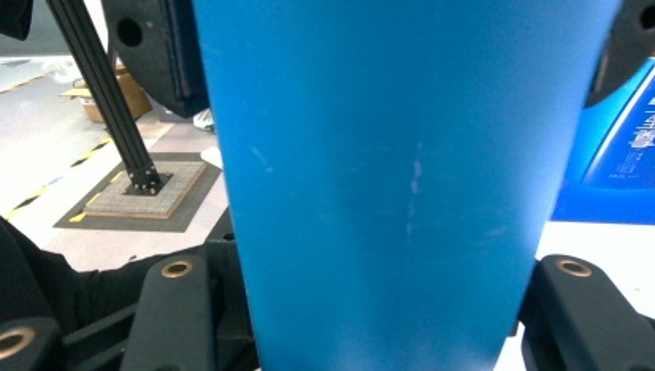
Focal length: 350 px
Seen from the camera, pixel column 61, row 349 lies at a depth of 2.4 in.
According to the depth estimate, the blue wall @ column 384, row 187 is 1.8 in from the camera.
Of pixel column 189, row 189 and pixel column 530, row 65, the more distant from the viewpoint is pixel column 189, row 189.
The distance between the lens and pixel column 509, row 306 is 2.6 in.
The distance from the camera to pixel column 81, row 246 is 53.7 in.
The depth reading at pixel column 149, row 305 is 2.5 in.
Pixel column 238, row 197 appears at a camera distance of 2.1 in.
